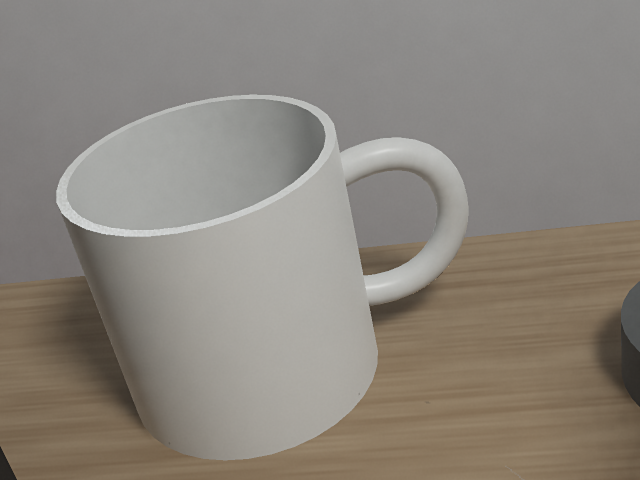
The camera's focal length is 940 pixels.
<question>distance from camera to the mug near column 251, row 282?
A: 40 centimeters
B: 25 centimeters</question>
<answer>B: 25 centimeters</answer>
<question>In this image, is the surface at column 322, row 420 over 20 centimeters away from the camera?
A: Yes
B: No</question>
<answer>A: Yes</answer>
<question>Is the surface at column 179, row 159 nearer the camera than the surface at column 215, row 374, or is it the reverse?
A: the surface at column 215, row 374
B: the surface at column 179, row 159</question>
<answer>A: the surface at column 215, row 374</answer>
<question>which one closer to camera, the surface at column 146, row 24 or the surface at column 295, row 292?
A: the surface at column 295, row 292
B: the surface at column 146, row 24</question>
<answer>A: the surface at column 295, row 292</answer>
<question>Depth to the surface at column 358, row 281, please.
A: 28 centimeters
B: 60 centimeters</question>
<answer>A: 28 centimeters</answer>
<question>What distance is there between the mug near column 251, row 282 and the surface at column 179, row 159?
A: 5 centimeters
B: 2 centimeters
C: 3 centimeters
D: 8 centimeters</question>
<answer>D: 8 centimeters</answer>
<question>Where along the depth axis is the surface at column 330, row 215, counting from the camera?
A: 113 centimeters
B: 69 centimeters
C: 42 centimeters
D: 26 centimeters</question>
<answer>D: 26 centimeters</answer>
